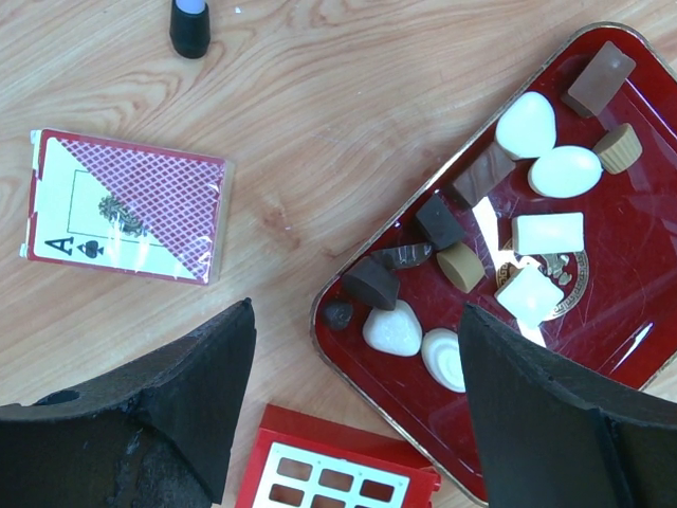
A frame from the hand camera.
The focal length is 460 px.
**Question:** Rotate this image 180 degrees: would the chocolate near (x=597, y=85) then appear lower than the white block near (x=547, y=233)?
**Answer:** yes

**Question:** Would a small leftward shift of the gripper, as seen by the wrist camera, take it toward or away from the white block near (x=547, y=233)?
**Answer:** away from

